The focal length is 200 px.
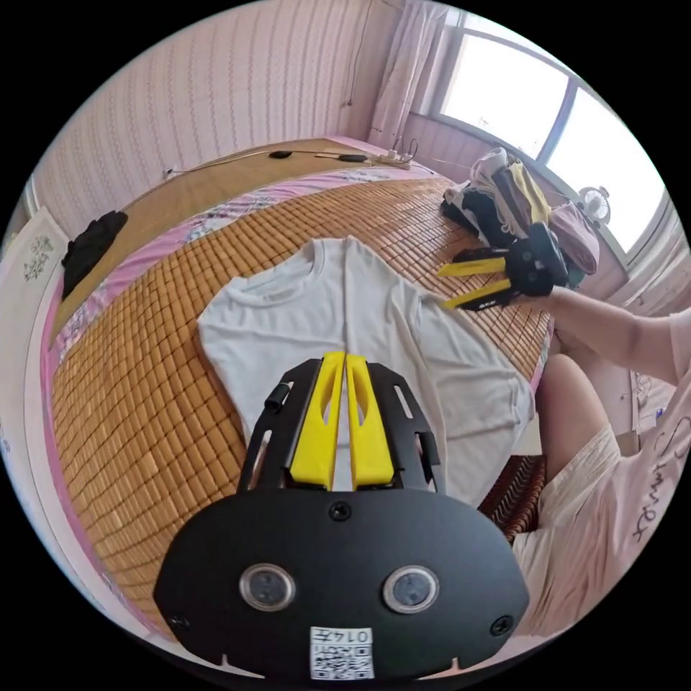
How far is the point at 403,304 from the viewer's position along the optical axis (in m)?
0.411

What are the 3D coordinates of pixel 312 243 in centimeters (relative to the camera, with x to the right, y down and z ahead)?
(-8.7, -25.4, 43.4)

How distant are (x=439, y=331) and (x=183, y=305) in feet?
1.810

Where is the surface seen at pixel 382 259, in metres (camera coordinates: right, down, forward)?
(0.079, -0.220, 0.453)

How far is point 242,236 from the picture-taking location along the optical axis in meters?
0.464

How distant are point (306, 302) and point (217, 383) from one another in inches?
8.70

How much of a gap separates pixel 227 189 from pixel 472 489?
122.9 cm

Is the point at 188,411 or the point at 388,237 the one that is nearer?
the point at 188,411

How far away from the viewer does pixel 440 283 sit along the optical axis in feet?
1.538

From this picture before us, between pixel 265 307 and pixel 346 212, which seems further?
pixel 346 212

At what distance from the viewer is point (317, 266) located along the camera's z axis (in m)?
0.424

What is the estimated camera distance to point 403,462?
6.4 cm

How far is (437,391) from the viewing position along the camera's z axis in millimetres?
328

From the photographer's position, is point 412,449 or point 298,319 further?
point 298,319

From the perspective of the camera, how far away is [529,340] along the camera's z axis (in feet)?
1.440

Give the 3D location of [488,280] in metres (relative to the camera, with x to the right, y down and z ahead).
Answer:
(0.423, -0.217, 0.511)

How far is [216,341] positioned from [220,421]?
13.8 centimetres

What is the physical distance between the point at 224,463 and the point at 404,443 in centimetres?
31.1

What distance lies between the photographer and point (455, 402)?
0.327 meters

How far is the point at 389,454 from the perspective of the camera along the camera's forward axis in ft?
0.220

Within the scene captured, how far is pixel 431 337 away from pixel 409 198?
2.258 feet

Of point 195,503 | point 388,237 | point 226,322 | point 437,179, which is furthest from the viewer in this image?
point 437,179

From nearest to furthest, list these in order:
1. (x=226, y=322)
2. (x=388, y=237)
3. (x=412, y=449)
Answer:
(x=412, y=449) < (x=226, y=322) < (x=388, y=237)
